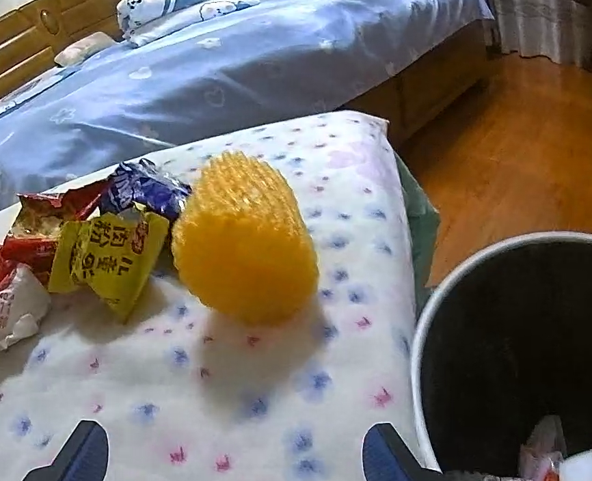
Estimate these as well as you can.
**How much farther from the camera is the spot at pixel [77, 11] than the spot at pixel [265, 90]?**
About 1361 mm

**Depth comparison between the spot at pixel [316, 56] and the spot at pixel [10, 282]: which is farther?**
The spot at pixel [316, 56]

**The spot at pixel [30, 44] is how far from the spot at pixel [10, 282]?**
About 2530 mm

